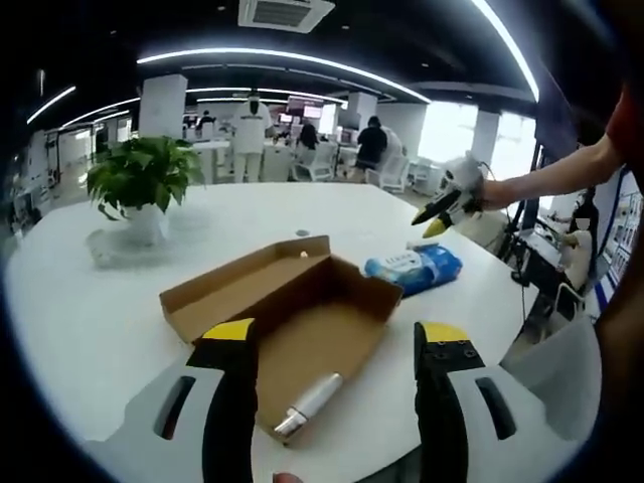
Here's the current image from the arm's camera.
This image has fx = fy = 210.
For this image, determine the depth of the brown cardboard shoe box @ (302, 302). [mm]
364mm
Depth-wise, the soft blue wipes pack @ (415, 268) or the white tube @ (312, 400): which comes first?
the white tube
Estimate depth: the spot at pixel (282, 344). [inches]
11.7in
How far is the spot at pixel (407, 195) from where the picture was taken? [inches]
174.8in
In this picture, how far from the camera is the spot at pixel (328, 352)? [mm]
298mm
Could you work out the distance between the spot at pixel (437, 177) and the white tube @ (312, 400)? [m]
5.186m
